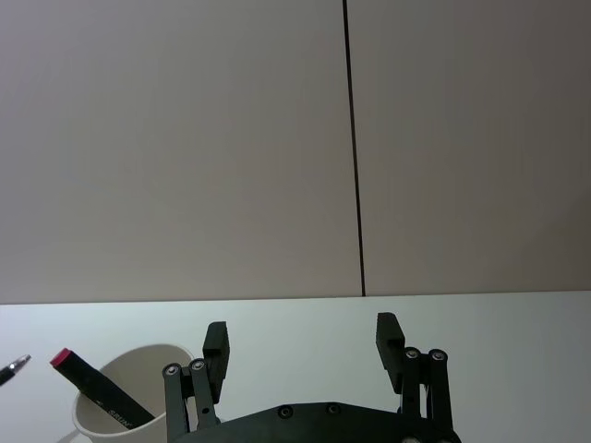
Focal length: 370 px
- For this photo, is point <319, 413> or the red cap closer to the camera?
= point <319, 413>
- Can you tell how far point <404, 196> is from the camera? In centimetres, please. Leave out the unit.
= 45.1
- is there a white paper cup here
= yep
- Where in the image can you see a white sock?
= white sock not visible
